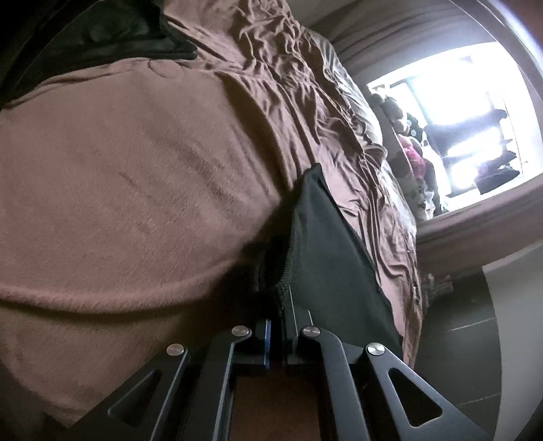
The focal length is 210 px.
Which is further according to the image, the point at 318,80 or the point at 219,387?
the point at 318,80

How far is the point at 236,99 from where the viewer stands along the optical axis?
250 mm

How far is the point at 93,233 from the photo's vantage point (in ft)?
0.316

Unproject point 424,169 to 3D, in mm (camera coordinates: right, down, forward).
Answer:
(1308, -564, 1383)

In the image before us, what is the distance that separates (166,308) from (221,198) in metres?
0.109

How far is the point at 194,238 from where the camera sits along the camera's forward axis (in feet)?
0.507

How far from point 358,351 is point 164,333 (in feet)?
0.379

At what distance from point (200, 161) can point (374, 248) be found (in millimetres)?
472

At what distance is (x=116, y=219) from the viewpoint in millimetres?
111

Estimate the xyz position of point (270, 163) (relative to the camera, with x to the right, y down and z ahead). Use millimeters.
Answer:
(-2, -92, 260)

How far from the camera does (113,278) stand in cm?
9.9

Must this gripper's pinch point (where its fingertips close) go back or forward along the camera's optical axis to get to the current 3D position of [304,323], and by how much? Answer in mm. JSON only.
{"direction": "back", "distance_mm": 47}

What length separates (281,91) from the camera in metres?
0.403

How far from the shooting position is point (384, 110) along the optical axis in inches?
46.85

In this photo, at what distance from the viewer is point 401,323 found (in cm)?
57.8

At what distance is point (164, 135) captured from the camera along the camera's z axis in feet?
0.507

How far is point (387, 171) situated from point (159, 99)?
4.323 ft

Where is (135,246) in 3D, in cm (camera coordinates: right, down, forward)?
(-9.2, 0.7, 11.8)

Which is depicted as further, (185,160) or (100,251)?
(185,160)

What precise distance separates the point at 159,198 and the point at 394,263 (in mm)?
697

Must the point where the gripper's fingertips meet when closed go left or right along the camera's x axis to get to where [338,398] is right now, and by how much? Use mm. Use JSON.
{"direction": "right", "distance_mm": 18}

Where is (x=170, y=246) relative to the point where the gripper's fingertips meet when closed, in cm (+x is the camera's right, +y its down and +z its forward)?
(-7.3, -2.6, 0.7)

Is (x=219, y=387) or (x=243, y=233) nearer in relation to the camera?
(x=219, y=387)

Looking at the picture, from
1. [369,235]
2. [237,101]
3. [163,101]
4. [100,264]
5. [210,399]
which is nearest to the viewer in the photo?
[210,399]

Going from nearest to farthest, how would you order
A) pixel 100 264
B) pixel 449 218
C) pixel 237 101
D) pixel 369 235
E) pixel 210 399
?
1. pixel 210 399
2. pixel 100 264
3. pixel 237 101
4. pixel 369 235
5. pixel 449 218

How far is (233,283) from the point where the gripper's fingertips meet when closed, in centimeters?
4.9

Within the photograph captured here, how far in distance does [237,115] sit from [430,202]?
76.28 inches
